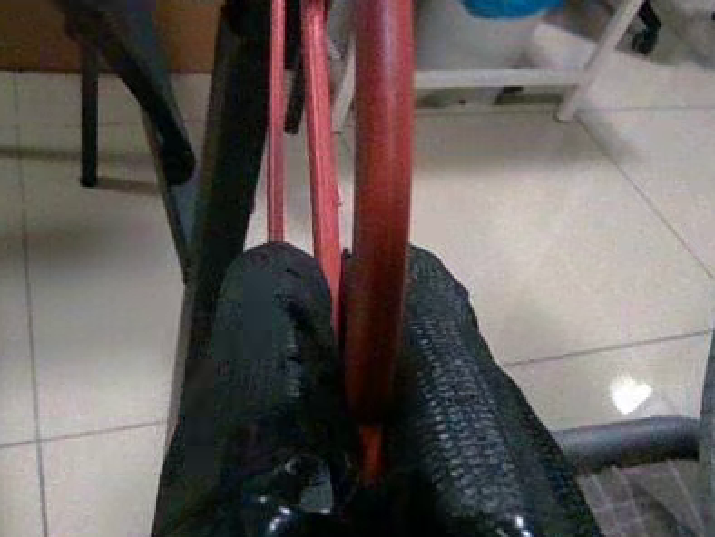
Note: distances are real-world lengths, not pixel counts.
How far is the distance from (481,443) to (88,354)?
3.044 feet

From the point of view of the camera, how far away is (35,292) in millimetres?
942

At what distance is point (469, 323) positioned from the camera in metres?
0.073

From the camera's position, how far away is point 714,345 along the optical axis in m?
0.358

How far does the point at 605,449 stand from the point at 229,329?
46.7cm

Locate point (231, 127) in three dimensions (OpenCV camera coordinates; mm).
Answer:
(-60, -66, 334)

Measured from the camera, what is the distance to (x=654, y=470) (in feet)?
1.653

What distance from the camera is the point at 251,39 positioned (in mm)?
293

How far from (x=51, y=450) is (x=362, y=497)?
87.3 cm

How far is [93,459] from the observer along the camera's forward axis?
2.756 feet

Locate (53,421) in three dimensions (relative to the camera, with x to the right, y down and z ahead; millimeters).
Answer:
(-365, 184, 852)

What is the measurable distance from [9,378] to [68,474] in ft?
0.476

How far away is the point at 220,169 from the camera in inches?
13.92

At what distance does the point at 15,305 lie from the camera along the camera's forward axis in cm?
92.3

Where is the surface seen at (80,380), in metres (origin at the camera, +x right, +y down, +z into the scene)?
(-0.347, 0.140, 0.890)

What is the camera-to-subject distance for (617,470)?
49.6 centimetres
